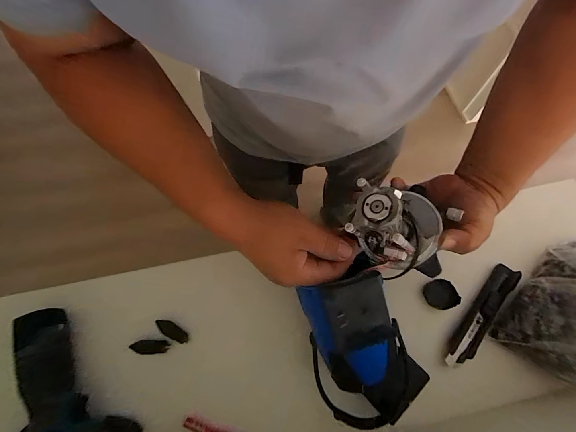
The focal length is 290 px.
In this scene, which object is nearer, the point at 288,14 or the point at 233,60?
the point at 288,14

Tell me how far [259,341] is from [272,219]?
0.261 meters

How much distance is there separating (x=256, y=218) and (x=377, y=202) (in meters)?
0.111

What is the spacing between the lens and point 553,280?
387mm

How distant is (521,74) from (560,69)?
32 millimetres

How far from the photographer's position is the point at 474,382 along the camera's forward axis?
1.354 feet

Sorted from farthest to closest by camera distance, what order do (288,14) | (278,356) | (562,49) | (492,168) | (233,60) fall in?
(278,356) → (492,168) → (562,49) → (233,60) → (288,14)

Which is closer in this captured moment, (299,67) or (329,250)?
(299,67)

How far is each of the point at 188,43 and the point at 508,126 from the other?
343 millimetres

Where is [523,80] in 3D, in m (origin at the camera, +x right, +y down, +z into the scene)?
(0.254, -0.146, 0.313)

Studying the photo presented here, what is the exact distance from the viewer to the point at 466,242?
304mm

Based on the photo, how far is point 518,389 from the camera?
397 millimetres

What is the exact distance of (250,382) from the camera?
40.9cm

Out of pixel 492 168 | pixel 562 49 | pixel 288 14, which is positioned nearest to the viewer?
pixel 288 14

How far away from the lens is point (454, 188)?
362 millimetres

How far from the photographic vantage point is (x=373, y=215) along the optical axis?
254 mm

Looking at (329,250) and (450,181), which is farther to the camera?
(450,181)

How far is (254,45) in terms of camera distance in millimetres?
221

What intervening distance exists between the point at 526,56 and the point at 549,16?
36 mm

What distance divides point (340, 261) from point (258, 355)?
24.0 cm

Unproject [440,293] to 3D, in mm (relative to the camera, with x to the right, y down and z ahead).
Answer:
(208, 106, 397)

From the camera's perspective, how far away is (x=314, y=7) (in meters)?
0.201

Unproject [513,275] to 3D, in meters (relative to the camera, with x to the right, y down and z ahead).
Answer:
(0.314, 0.083, 0.403)
